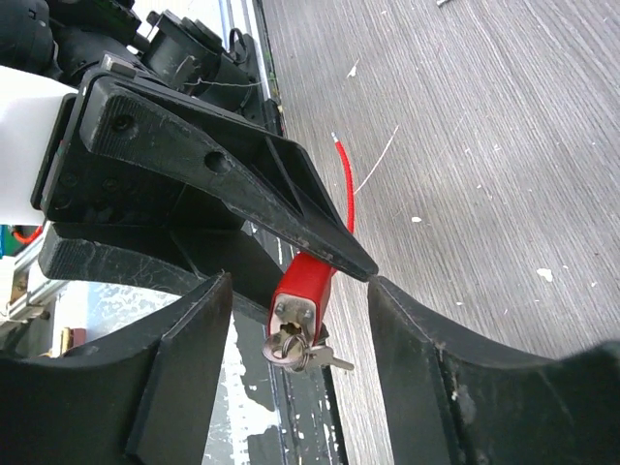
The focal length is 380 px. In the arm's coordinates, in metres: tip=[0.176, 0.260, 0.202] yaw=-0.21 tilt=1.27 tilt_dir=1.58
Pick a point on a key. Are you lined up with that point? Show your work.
Key: at (322, 354)
Spot straight below the gripper: (299, 282)
Offset right in the image: about 0.009 m
Offset up in the image: about -0.027 m
Image right, in the arm's axes = (cos(yaw), sin(yaw)) = (cos(-0.21), sin(-0.21)) = (0.978, -0.208)
Image up, in the arm's axes = (-sin(yaw), cos(yaw)) = (0.208, 0.978)
Move = offset right * image right + offset up * image up = 0.009 * (0.978, -0.208) + (-0.027) * (0.208, 0.978) = (0.003, -0.028) m
Goal = tip + move = (0.176, 0.260) + (0.003, -0.028) = (0.179, 0.232) m
Length of the move = sqrt(0.003^2 + (-0.028)^2) = 0.028 m
Lined up (within 0.02 m)? 0.028 >= 0.02, so no
